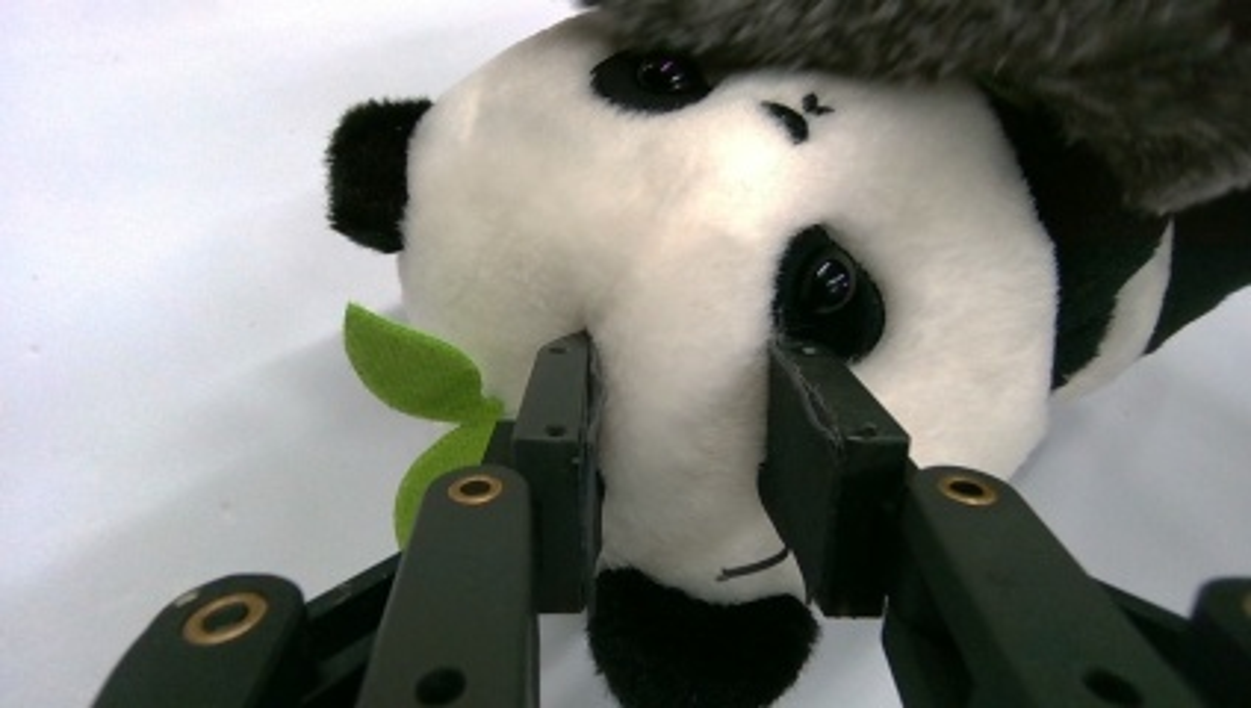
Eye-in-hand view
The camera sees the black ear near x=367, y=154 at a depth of 0.110 metres.
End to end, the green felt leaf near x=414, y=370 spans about 0.028 metres.
